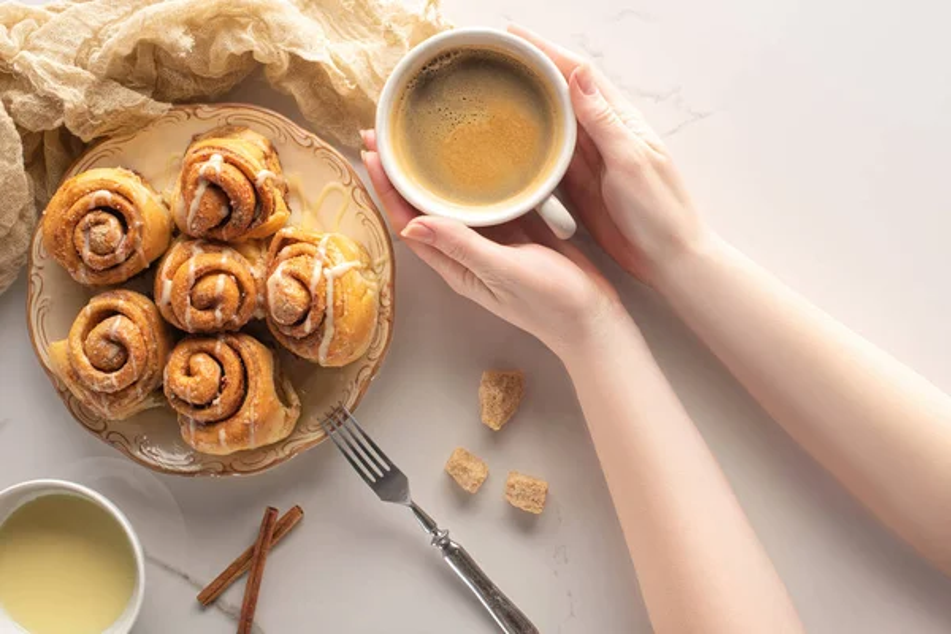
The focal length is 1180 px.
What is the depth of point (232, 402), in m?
0.612
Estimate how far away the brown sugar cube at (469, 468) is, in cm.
65.9
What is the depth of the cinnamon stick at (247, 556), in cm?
66.3
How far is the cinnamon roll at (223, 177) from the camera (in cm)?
60.9
